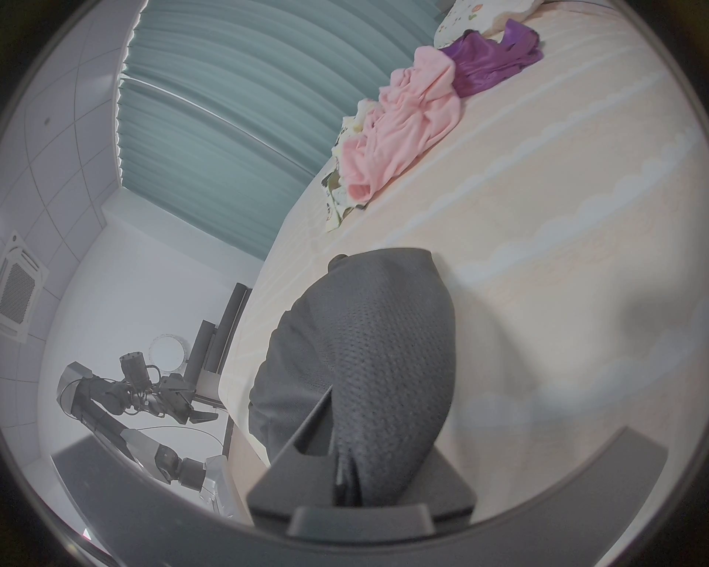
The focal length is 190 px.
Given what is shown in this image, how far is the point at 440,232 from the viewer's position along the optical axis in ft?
0.453

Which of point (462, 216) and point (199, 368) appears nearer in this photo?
point (462, 216)

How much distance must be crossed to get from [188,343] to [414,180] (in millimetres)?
2753

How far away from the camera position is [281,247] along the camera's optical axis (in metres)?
0.809

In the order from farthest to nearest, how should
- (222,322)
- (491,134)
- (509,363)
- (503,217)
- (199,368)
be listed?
(222,322), (199,368), (491,134), (503,217), (509,363)

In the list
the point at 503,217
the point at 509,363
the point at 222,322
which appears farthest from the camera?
the point at 222,322

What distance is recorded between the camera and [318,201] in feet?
1.979

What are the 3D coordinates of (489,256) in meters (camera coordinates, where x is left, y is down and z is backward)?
(-0.080, -0.016, -0.099)

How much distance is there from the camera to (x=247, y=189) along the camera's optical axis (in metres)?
1.690

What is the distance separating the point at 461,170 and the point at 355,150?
0.174 meters

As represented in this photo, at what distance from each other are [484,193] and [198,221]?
2993 mm

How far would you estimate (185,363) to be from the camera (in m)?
1.703

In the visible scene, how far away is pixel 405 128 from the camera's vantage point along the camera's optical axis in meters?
0.196

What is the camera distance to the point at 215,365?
1825mm

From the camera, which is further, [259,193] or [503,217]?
[259,193]

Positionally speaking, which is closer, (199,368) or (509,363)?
(509,363)

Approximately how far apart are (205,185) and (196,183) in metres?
0.130

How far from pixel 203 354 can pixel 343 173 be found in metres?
2.489

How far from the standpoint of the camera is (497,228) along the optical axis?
100 mm

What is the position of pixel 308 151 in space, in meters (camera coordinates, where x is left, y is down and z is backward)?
(0.379, -1.102, -1.384)

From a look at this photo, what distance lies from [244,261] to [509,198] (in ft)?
9.461

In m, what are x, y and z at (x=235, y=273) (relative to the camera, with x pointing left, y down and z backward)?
(1.602, -0.145, -2.341)

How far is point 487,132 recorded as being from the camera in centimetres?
13.1
